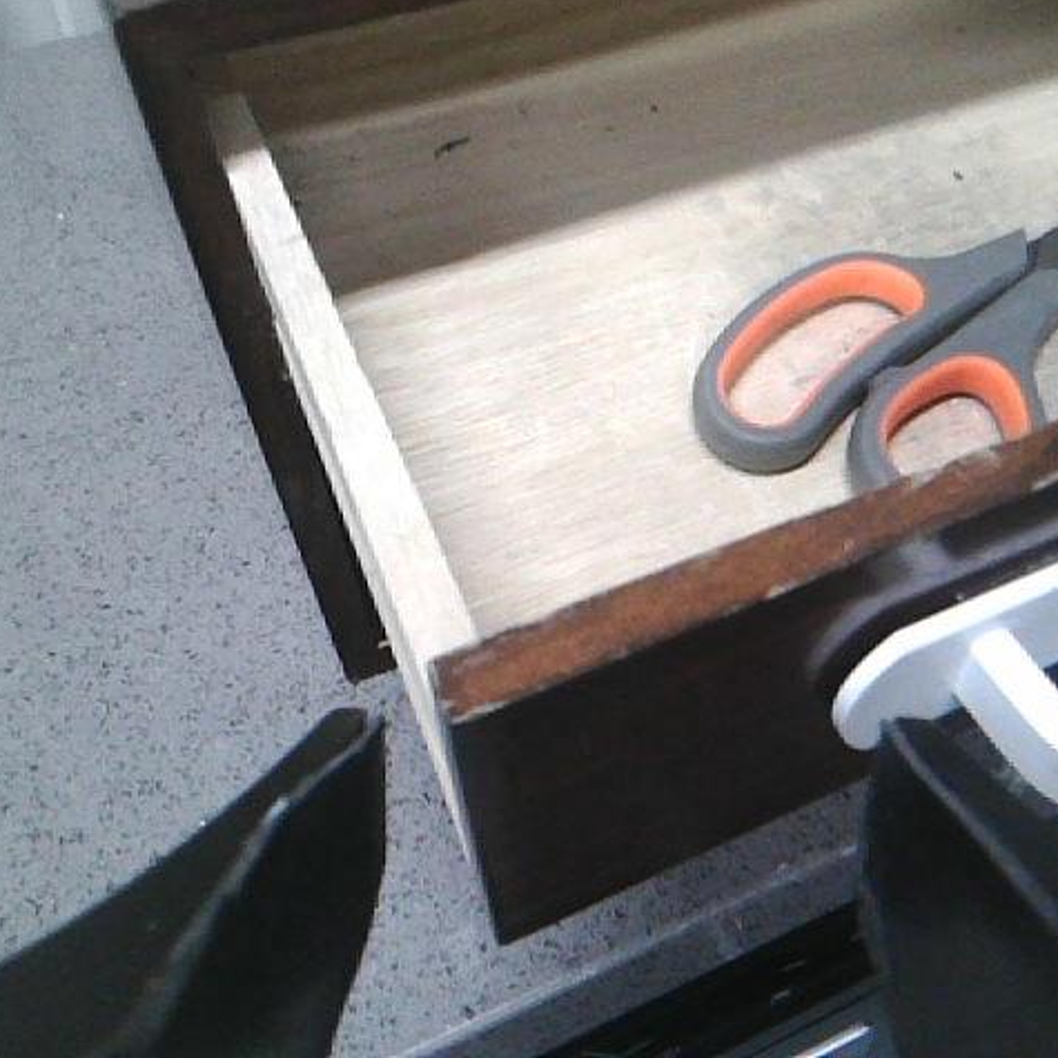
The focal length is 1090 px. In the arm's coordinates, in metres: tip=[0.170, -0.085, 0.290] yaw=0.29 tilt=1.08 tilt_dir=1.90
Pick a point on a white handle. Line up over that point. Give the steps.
White handle: pixel (976, 651)
Spot straight below the gripper: (640, 1026)
Offset right in the image ≈ 0.050 m
Offset up in the image ≈ 0.035 m
Image right, in the arm's axes = (cos(yaw), sin(yaw)) = (cos(0.29), sin(0.29)) = (0.958, 0.286)
Image up, in the arm's axes = (-sin(yaw), cos(yaw)) = (-0.286, 0.958)
Move = offset right * image right + offset up * image up = 0.050 * (0.958, 0.286) + 0.035 * (-0.286, 0.958) = (0.038, 0.048) m
Target = tip + move = (0.170, -0.085) + (0.038, 0.048) = (0.208, -0.037) m
Distance to move = sqrt(0.038^2 + 0.048^2) = 0.061 m
Lined up before the move (within 0.02 m)? 0.061 >= 0.02, so no
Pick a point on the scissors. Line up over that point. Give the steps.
Scissors: pixel (972, 312)
Spot straight below the gripper: (640, 1026)
Offset right in the image ≈ 0.082 m
Offset up in the image ≈ 0.159 m
Image right, in the arm's axes = (cos(yaw), sin(yaw)) = (cos(0.29), sin(0.29)) = (0.958, 0.286)
Image up, in the arm's axes = (-sin(yaw), cos(yaw)) = (-0.286, 0.958)
Move = offset right * image right + offset up * image up = 0.082 * (0.958, 0.286) + 0.159 * (-0.286, 0.958) = (0.033, 0.176) m
Target = tip + move = (0.170, -0.085) + (0.033, 0.176) = (0.203, 0.091) m
Distance to move = sqrt(0.033^2 + 0.176^2) = 0.179 m
Lined up before the move (within 0.02 m)? 0.179 >= 0.02, so no
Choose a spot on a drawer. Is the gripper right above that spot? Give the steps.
Drawer: pixel (482, 217)
Spot straight below the gripper: (640, 1026)
Offset right in the image ≈ -0.044 m
Offset up in the image ≈ 0.205 m
Image right, in the arm's axes = (cos(yaw), sin(yaw)) = (cos(0.29), sin(0.29)) = (0.958, 0.286)
Image up, in the arm's axes = (-sin(yaw), cos(yaw)) = (-0.286, 0.958)
Move = offset right * image right + offset up * image up = -0.044 * (0.958, 0.286) + 0.205 * (-0.286, 0.958) = (-0.101, 0.184) m
Target = tip + move = (0.170, -0.085) + (-0.101, 0.184) = (0.069, 0.099) m
Distance to move = sqrt((-0.101)^2 + 0.184^2) = 0.210 m
Lined up (within 0.02 m)? 0.210 >= 0.02, so no
